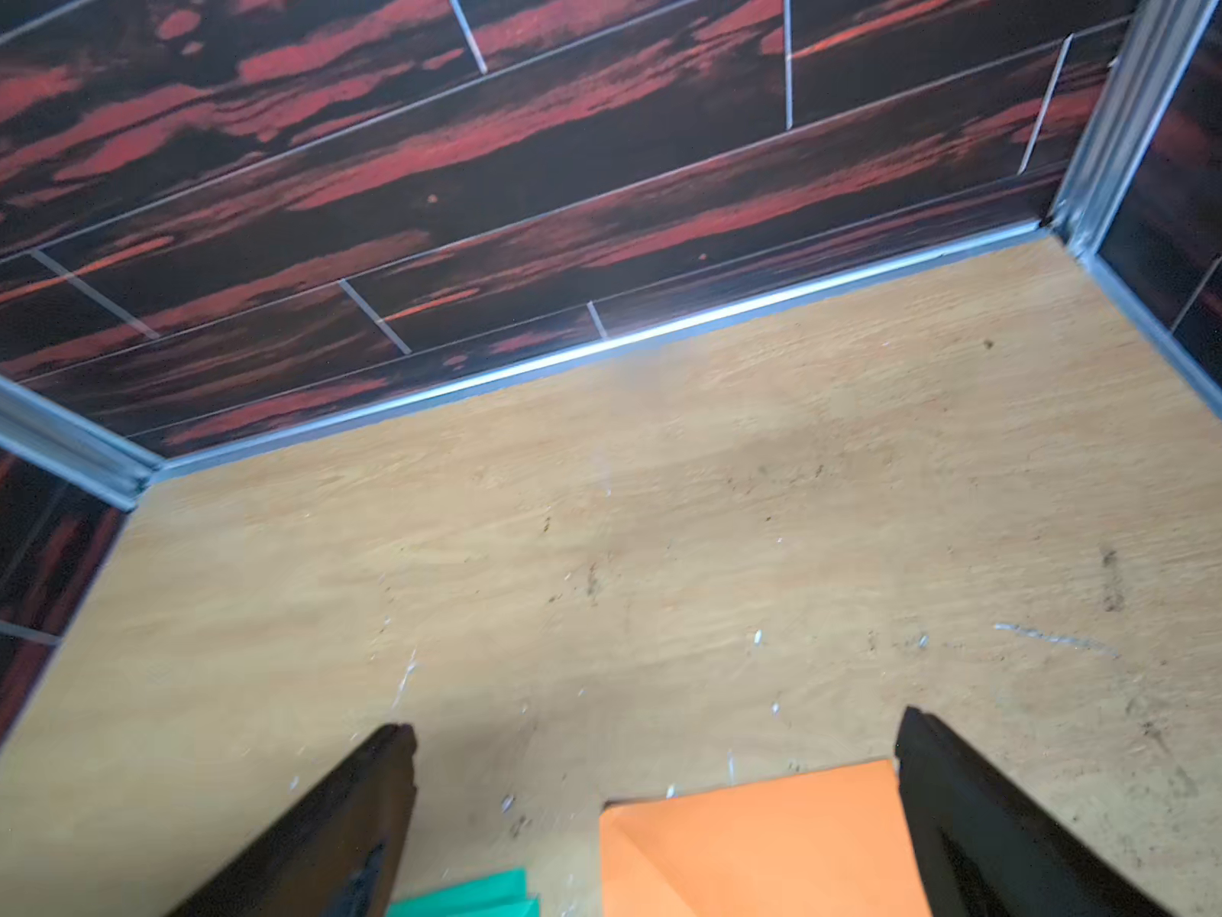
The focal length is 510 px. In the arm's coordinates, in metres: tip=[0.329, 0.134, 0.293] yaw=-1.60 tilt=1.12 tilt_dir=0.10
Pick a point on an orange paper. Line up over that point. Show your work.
Orange paper: pixel (758, 840)
Spot straight below the gripper: (767, 832)
Error right in the image ≈ -0.006 m
Error up in the image ≈ -0.004 m
Image right, in the arm's axes = (cos(yaw), sin(yaw)) = (cos(-1.60), sin(-1.60)) = (-0.029, -1.000)
Image up, in the arm's axes = (-sin(yaw), cos(yaw)) = (1.000, -0.029)
Move = error right × image right + error up × image up = -0.006 × (-0.029, -1.000) + (-0.004) × (1.000, -0.029) = (-0.004, 0.006) m
Goal = tip + move = (0.329, 0.134) + (-0.004, 0.006) = (0.325, 0.140) m
Length of the move = √((-0.004)² + 0.006²) = 0.007 m
Lined up already (within 0.02 m)? 0.007 < 0.02, so yes
